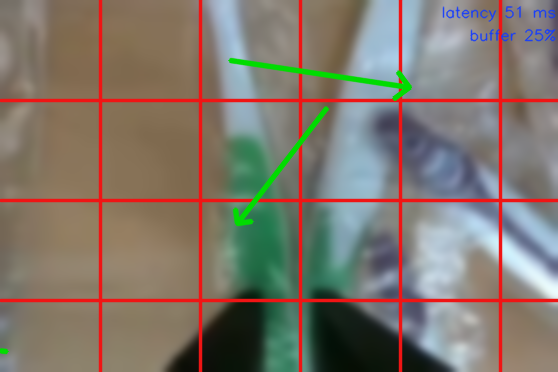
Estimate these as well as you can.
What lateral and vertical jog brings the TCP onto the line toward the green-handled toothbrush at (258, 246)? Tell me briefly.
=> Just 0.007 m left and 0.010 m up.
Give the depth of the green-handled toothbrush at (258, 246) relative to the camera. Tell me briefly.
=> That's 0.119 m.
